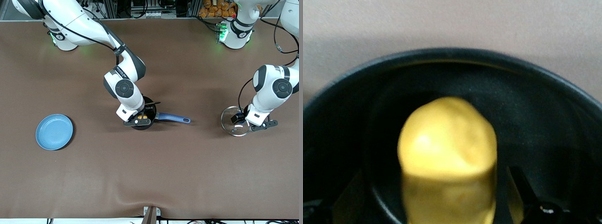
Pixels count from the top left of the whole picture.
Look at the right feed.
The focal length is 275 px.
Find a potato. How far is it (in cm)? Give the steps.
Position in the image: (448, 163)
Edge pixels: (401, 170), (496, 170)
Apparent span = 496 − 401 = 95 px
Real span ≈ 4.9 cm
Distance = focal length × real span / apparent span = 275 × 4.9 / 95 = 14.2 cm
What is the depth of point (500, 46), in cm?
17.2
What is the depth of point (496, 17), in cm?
17.1
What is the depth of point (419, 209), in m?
0.139
